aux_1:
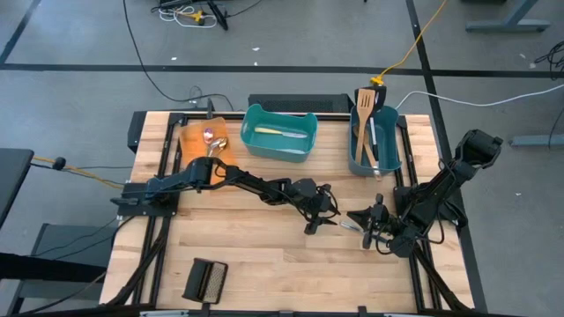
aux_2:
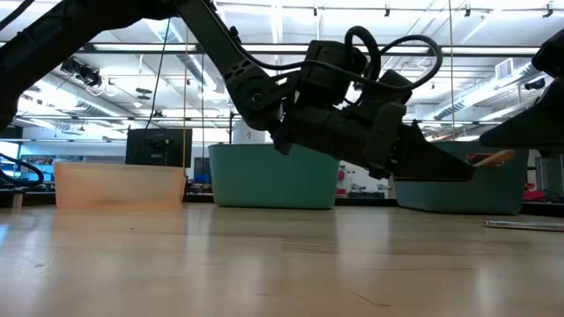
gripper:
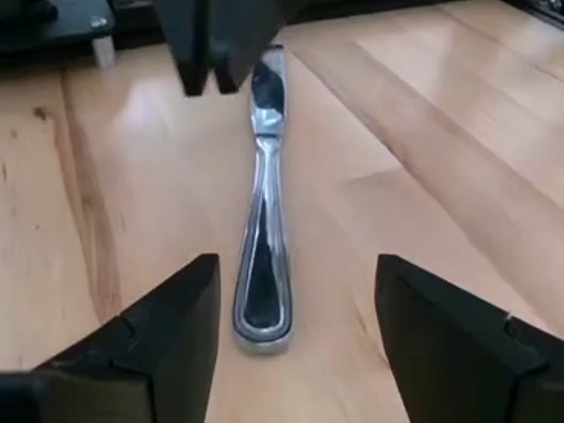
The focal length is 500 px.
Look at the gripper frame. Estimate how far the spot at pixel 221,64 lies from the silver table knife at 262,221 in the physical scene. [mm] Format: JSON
{"result_mm": 101}
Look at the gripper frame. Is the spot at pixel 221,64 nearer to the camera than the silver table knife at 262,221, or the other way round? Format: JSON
{"result": "spot at pixel 221,64"}
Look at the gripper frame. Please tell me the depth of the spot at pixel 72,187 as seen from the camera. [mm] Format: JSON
{"result_mm": 202}
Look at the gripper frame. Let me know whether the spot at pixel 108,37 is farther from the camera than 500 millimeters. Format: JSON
{"result": false}
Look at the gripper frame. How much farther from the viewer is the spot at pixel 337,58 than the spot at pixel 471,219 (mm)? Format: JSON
{"result_mm": 102}
